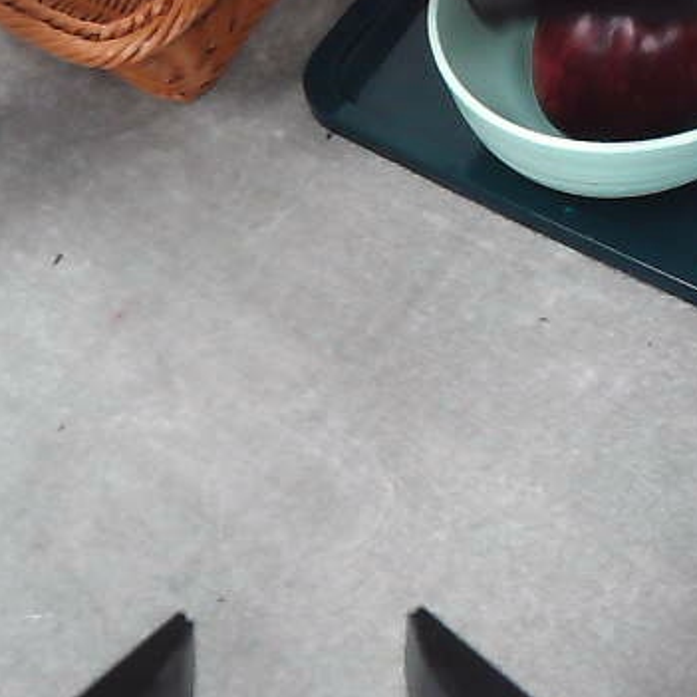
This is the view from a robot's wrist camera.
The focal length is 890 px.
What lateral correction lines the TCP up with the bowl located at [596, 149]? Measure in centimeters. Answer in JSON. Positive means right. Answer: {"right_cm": 8.7}
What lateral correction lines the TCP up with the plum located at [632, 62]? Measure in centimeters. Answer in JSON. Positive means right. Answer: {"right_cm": 10.1}
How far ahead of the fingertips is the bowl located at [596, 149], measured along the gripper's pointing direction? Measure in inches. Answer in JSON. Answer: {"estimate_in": 6.6}
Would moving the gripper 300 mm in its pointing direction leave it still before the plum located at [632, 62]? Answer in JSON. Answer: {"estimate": false}
